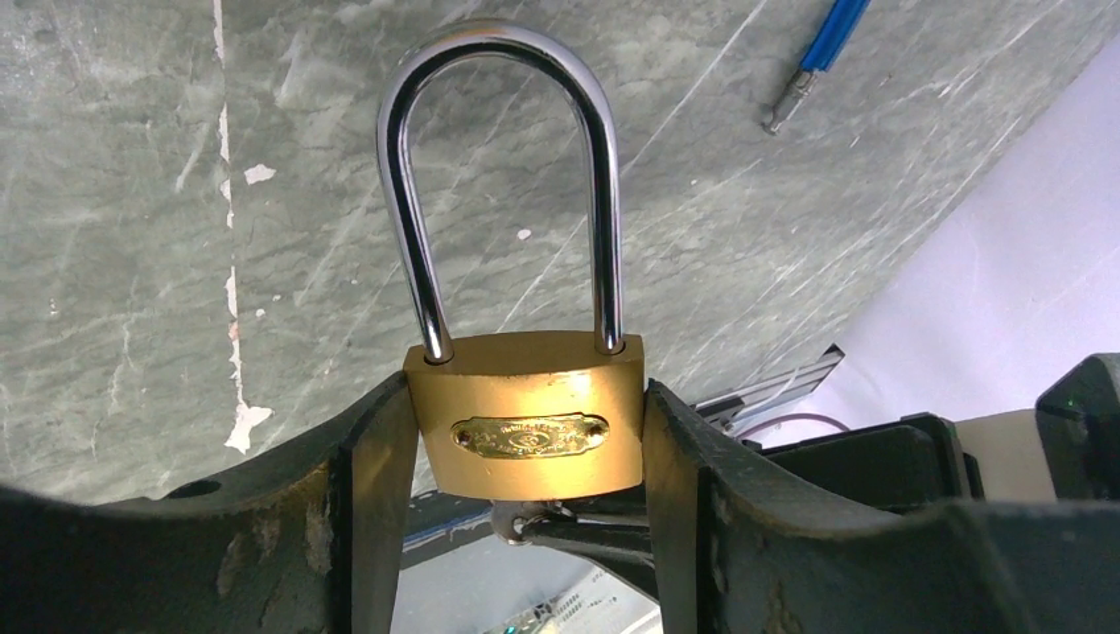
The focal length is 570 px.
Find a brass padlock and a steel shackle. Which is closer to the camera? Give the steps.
Brass padlock: pixel (526, 396), depth ≈ 12.8 cm
Steel shackle: pixel (480, 38), depth ≈ 9.6 cm
Comparison: 9.6 < 12.8
Closer to the camera: steel shackle
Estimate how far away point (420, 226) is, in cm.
11.7
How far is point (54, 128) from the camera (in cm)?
14.2
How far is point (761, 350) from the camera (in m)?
0.539
